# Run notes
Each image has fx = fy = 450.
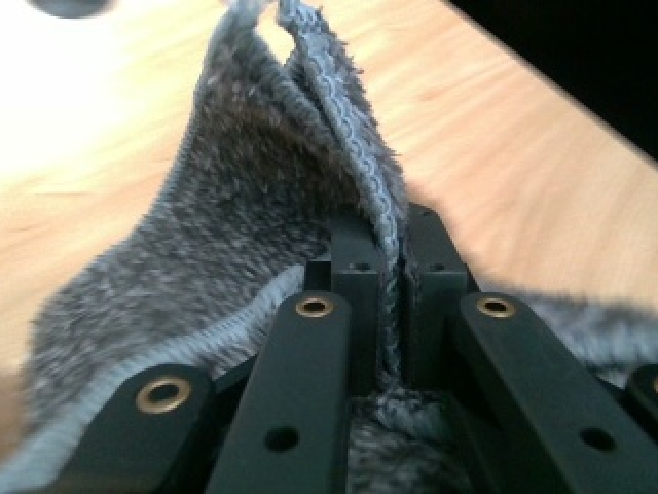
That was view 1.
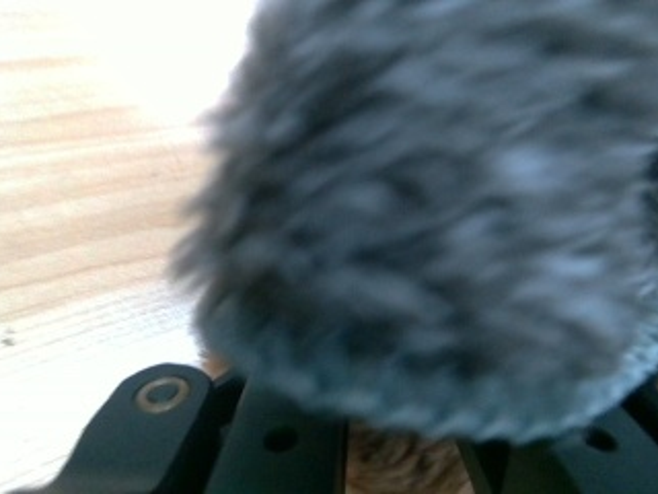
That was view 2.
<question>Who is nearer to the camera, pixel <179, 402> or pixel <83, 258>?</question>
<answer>Pixel <179, 402> is closest.</answer>
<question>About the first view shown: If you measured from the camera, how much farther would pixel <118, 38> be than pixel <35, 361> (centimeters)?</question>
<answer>The gap is 9.8 centimeters.</answer>
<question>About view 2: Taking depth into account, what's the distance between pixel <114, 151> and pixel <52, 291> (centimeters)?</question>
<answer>~6.5 centimeters</answer>
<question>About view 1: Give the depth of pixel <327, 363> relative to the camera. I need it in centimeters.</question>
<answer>Around 6.4 centimeters.</answer>
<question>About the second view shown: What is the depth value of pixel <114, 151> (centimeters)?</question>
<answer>Pixel <114, 151> sits about 19.2 centimeters away.</answer>
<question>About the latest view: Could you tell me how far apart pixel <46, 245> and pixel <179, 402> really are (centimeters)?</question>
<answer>I get 13.5 centimeters.</answer>
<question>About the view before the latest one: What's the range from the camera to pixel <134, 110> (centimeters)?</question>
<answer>24.6 centimeters, roughly.</answer>
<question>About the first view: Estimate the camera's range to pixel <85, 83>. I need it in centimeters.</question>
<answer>About 24.8 centimeters.</answer>
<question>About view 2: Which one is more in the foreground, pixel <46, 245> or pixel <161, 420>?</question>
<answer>Should be pixel <161, 420>.</answer>
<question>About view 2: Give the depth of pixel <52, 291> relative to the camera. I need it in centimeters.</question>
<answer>16.0 centimeters from the camera.</answer>
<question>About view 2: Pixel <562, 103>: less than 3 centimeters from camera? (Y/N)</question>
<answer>N</answer>
